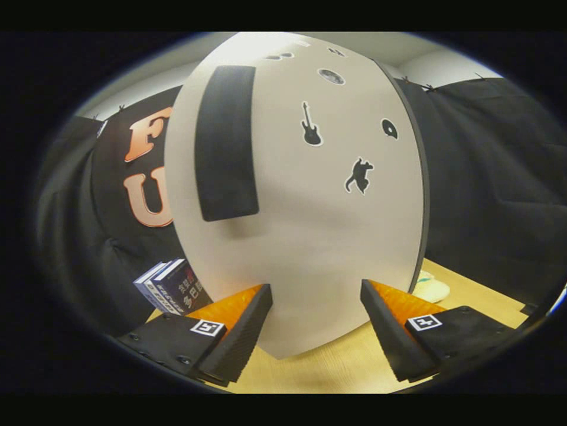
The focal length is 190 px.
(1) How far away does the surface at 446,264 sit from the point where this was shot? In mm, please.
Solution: It's about 825 millimeters away.
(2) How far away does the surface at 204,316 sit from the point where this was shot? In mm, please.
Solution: It's about 96 millimeters away.
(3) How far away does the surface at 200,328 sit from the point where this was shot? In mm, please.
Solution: It's about 74 millimeters away.
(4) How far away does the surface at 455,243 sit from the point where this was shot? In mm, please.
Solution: It's about 789 millimeters away.
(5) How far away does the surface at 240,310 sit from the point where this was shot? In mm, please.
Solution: It's about 109 millimeters away.
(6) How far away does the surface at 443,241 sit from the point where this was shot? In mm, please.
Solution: It's about 834 millimeters away.
